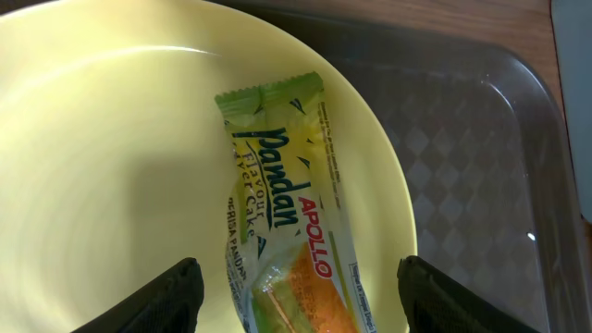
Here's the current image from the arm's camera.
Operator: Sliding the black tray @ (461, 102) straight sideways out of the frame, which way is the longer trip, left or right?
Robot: left
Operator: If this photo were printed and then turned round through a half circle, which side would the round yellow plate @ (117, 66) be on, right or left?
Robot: right
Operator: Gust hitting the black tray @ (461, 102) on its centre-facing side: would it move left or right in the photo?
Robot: right
